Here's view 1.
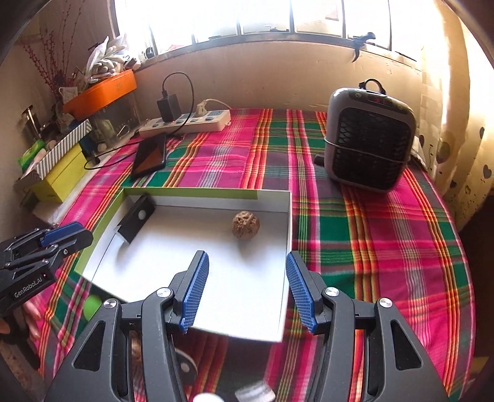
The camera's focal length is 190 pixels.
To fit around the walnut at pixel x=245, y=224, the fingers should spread 2.9 centimeters.
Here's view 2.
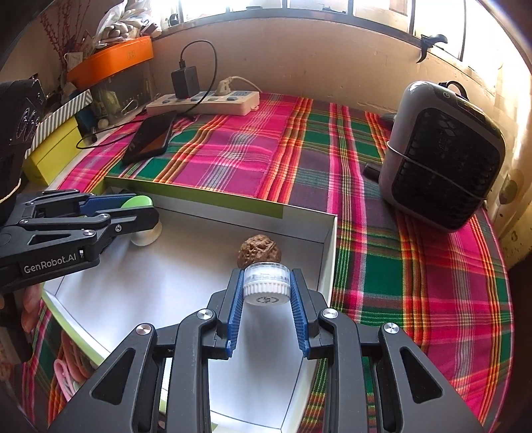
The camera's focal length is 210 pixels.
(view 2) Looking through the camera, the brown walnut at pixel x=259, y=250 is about 12.9 centimeters away.
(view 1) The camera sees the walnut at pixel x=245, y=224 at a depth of 18.9 centimeters.
